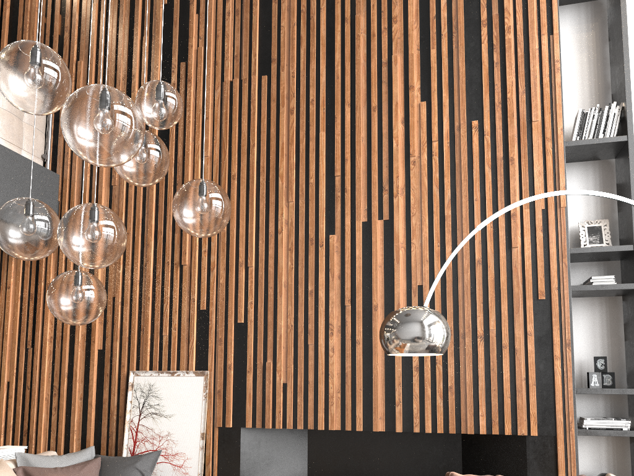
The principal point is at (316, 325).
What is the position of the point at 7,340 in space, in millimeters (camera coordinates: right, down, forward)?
(-2817, 130, 4935)

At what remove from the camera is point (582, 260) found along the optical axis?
4204 mm

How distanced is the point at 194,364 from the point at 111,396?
0.81m

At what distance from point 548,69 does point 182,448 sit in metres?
4.00

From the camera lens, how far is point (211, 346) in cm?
443

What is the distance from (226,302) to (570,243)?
2801mm

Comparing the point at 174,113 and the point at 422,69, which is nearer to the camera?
the point at 174,113

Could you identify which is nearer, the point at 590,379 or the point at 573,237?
the point at 590,379

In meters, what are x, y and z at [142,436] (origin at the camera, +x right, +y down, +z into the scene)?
(-1.43, 0.90, 4.44)

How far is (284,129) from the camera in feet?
14.6

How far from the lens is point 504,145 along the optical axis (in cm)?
403

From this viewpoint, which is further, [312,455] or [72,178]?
[72,178]

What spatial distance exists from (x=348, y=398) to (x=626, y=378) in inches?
83.1

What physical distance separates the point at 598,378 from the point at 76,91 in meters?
3.83

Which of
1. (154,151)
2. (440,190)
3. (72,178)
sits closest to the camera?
(154,151)

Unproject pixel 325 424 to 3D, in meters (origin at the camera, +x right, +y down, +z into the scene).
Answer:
(0.07, 0.75, 4.15)

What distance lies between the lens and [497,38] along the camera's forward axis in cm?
410

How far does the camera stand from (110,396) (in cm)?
464

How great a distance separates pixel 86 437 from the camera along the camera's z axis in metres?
4.61

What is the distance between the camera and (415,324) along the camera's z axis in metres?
2.32

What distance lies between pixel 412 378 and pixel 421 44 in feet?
8.59

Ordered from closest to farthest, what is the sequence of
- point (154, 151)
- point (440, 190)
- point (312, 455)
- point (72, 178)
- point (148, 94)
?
point (148, 94)
point (154, 151)
point (440, 190)
point (312, 455)
point (72, 178)

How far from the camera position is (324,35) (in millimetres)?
4463
